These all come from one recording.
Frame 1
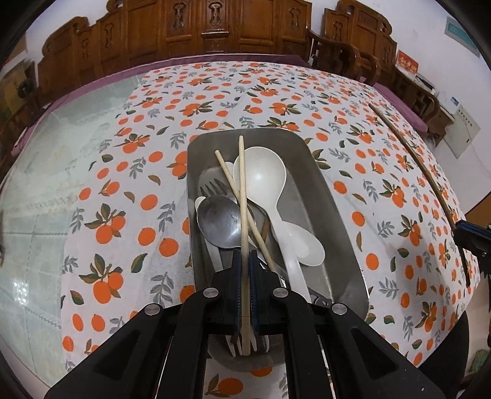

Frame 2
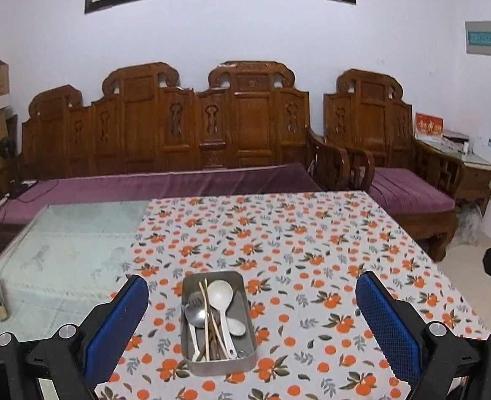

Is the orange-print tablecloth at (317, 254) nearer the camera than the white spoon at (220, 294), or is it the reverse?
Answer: The white spoon
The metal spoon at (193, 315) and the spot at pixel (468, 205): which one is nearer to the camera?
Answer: The metal spoon at (193, 315)
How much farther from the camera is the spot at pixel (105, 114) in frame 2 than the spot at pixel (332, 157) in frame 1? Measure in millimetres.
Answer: 1189 millimeters
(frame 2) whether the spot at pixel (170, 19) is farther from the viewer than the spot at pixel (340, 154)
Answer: Yes
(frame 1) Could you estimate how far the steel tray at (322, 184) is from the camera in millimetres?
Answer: About 165 millimeters
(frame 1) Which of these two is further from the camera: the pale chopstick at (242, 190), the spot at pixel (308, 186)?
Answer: The spot at pixel (308, 186)
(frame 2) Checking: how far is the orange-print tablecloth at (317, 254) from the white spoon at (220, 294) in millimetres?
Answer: About 289 millimeters
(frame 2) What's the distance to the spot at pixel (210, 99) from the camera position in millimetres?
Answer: About 1477 millimeters
